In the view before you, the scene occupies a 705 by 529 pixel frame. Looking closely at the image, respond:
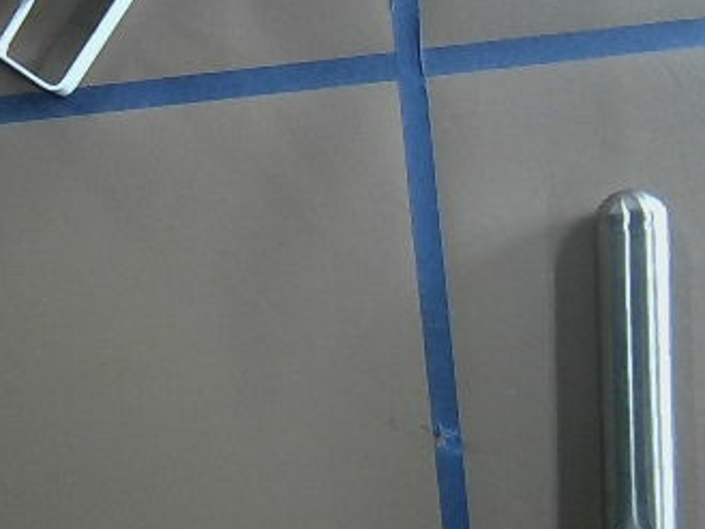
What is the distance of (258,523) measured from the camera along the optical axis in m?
0.353

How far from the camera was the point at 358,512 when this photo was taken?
0.356 m

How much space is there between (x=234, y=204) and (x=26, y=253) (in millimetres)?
76

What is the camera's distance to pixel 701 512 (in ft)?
1.203

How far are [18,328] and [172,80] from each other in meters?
0.103

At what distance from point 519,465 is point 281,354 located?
0.094 metres

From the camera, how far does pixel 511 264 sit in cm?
35.8

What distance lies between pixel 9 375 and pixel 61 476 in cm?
4.0

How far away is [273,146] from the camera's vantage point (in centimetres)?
35.1

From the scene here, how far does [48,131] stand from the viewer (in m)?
0.344

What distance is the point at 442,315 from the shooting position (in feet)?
1.171

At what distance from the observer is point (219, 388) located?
351mm

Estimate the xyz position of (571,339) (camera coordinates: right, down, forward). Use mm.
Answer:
(77, 27, 361)

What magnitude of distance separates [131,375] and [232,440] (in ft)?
0.140

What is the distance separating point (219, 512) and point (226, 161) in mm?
125

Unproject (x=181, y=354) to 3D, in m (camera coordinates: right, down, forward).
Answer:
(-0.061, 0.032, 0.349)

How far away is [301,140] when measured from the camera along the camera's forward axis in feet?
1.154

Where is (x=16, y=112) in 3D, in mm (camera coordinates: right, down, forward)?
(-118, -53, 343)
